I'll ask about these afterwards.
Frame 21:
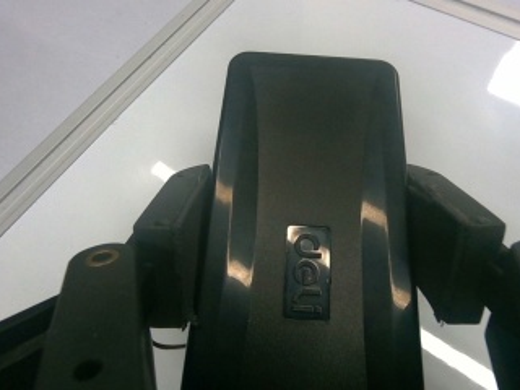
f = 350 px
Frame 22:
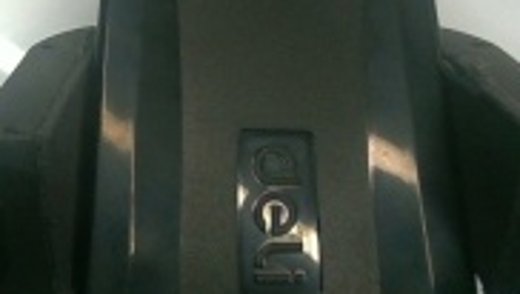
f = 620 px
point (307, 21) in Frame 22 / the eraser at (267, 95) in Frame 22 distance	1.2 centimetres
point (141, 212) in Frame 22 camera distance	7.4 centimetres
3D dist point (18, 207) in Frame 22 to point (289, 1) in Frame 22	4.3 centimetres
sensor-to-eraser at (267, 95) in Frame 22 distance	8.0 centimetres
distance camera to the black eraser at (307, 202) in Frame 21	7.9 centimetres
